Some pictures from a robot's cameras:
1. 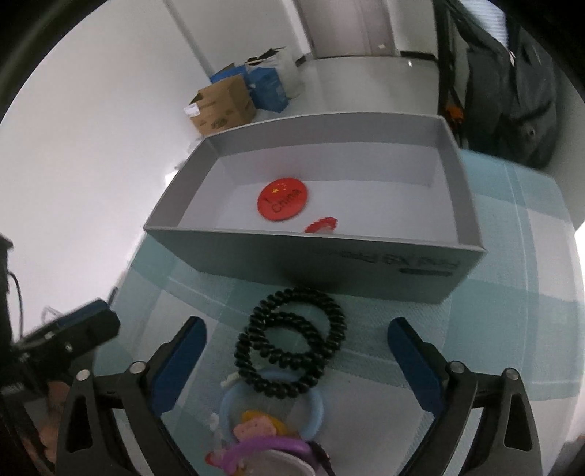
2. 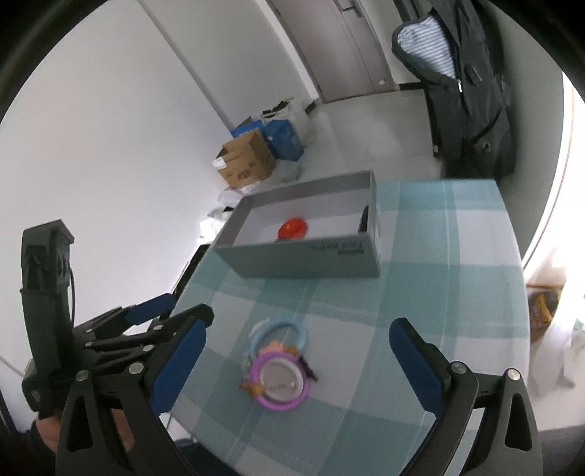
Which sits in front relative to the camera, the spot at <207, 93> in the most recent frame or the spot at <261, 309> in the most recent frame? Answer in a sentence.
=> That would be the spot at <261, 309> in the most recent frame.
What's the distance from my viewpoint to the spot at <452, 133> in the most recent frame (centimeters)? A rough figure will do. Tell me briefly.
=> Approximately 33 centimetres.
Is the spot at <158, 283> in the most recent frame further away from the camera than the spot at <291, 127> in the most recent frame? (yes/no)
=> No.
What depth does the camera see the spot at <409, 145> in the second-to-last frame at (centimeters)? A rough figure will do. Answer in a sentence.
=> That's 12 centimetres.
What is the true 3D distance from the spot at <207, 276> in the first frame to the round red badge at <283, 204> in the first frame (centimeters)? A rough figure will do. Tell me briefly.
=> 8 centimetres
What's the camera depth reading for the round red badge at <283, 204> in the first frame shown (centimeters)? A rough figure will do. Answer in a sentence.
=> The depth is 17 centimetres.
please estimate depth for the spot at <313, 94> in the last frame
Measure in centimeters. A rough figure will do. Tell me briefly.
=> Somewhere near 205 centimetres.
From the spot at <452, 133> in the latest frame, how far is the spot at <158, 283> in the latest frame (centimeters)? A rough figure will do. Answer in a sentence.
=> It comes to 123 centimetres.
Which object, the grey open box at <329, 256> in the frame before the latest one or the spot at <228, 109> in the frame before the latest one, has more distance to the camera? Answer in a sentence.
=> That would be the spot at <228, 109> in the frame before the latest one.
